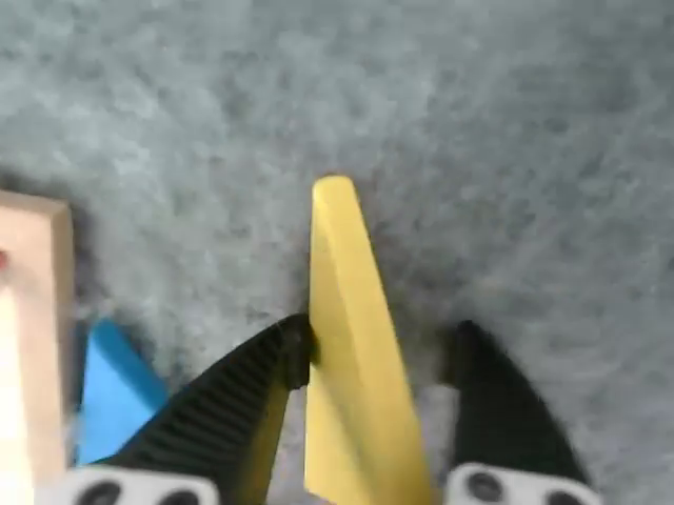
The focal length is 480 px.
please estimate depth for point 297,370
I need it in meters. 0.109 m
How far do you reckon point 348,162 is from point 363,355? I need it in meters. 0.040 m
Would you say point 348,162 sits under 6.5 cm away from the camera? no
